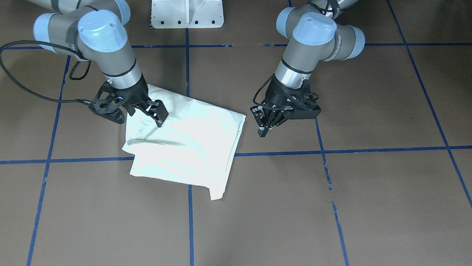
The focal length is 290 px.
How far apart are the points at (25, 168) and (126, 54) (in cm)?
50.3
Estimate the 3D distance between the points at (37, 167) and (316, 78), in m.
0.90
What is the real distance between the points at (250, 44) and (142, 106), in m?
0.50
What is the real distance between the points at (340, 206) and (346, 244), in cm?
9.5
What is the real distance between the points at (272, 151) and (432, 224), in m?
0.47
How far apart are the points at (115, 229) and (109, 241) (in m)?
0.03
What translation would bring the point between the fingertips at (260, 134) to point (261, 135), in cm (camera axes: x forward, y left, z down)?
-1.5, 0.1, 0.3
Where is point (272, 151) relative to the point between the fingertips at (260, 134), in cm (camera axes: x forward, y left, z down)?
6.3, -4.6, 5.4
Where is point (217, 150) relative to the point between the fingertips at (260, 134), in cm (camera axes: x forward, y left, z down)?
2.8, 11.8, 4.8
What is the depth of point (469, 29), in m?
1.09
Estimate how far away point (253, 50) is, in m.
1.01
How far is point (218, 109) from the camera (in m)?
0.87
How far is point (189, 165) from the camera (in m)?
0.81
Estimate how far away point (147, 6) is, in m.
1.07
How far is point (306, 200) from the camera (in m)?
0.80
